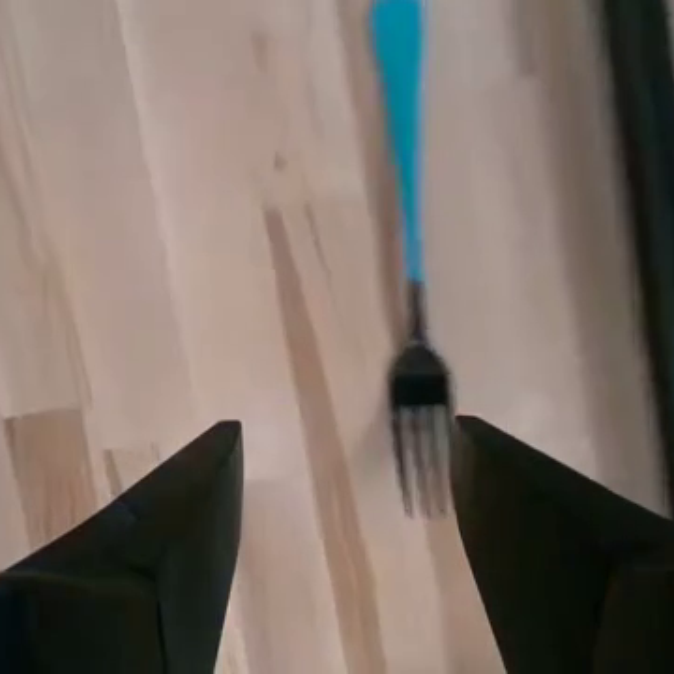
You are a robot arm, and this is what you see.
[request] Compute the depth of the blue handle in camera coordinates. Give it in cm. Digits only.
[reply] 24.0
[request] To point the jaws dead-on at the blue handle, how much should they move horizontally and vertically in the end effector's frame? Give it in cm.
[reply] right: 3.1, up: 8.6
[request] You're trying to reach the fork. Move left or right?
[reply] right
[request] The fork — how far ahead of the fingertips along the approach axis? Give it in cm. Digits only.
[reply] 13.3
